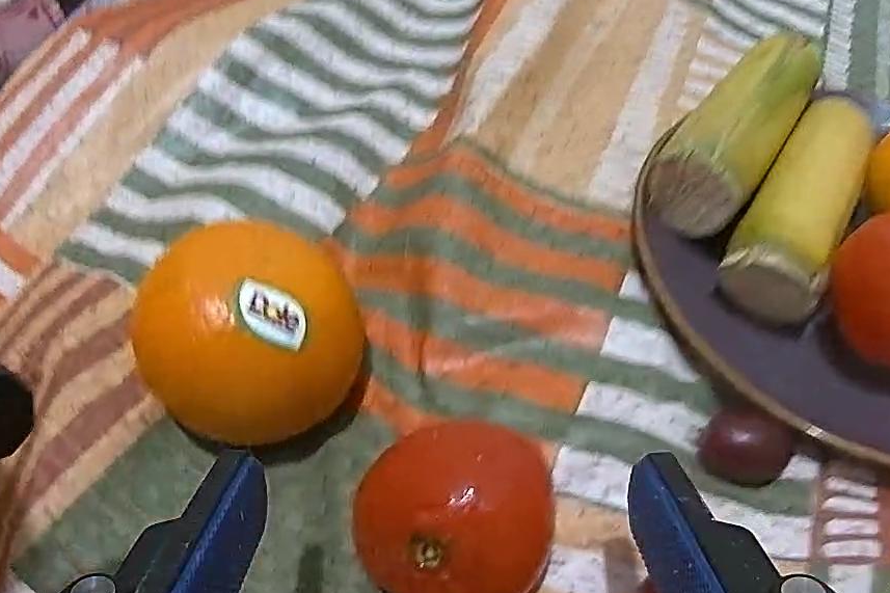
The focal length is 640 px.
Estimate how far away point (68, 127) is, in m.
0.265
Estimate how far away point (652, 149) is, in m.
0.238
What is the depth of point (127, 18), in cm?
29.5
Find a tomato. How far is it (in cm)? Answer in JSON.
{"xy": [453, 519], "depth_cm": 12.2}
